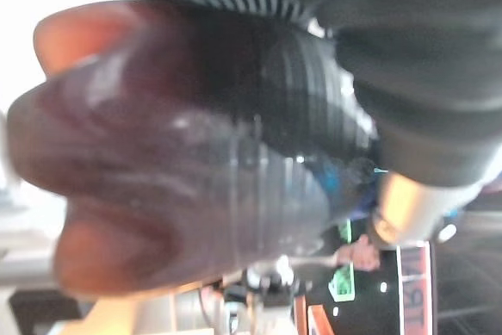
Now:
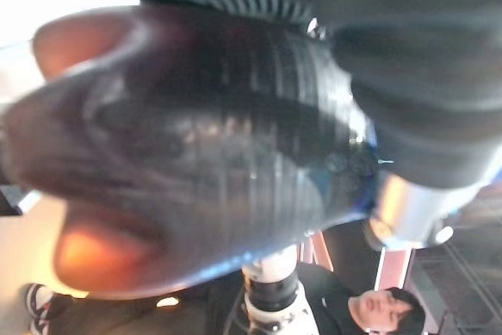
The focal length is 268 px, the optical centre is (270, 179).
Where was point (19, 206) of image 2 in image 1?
out of view
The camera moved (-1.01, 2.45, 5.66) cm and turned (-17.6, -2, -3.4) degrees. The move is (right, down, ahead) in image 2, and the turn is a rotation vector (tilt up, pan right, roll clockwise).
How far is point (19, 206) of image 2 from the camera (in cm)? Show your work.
Same point in image 1: out of view, so can't triangulate
Estimated depth ≈ 15.1 cm
